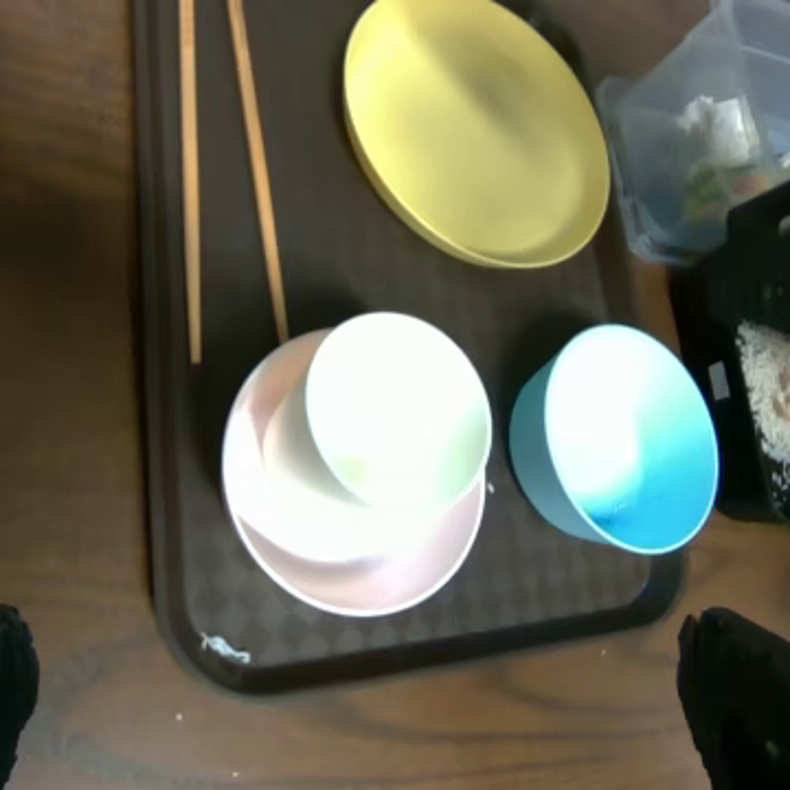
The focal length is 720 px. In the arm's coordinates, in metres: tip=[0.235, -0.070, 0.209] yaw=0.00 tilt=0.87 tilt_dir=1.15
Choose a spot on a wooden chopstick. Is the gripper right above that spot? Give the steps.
Wooden chopstick: pixel (271, 264)
Where the gripper would land: (110, 632)
Gap right in the picture ≈ 0.056 m
Gap up in the picture ≈ 0.172 m
Picture right, in the arm's axes = (cos(yaw), sin(yaw)) = (cos(0.00), sin(0.00)) = (1.000, 0.000)
Picture up, in the arm's axes = (-sin(yaw), cos(yaw)) = (0.000, 1.000)
Move = gap right × picture right + gap up × picture up = 0.056 × (1.000, 0.000) + 0.172 × (0.000, 1.000) = (0.056, 0.172) m
Goal = tip + move = (0.235, -0.070) + (0.056, 0.172) = (0.291, 0.102) m
Distance to move = √(0.056² + 0.172²) = 0.181 m
Lined up (within 0.02 m)? 0.181 ≥ 0.02, so no
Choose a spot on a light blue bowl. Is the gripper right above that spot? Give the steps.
Light blue bowl: pixel (613, 437)
Where the gripper would land: (110, 632)
Gap right in the picture ≈ 0.265 m
Gap up in the picture ≈ 0.108 m
Picture right, in the arm's axes = (cos(yaw), sin(yaw)) = (cos(0.00), sin(0.00)) = (1.000, 0.000)
Picture up, in the arm's axes = (-sin(yaw), cos(yaw)) = (0.000, 1.000)
Move = gap right × picture right + gap up × picture up = 0.265 × (1.000, 0.000) + 0.108 × (0.000, 1.000) = (0.265, 0.108) m
Goal = tip + move = (0.235, -0.070) + (0.265, 0.108) = (0.500, 0.038) m
Distance to move = √(0.265² + 0.108²) = 0.286 m
Lined up (within 0.02 m)? 0.286 ≥ 0.02, so no
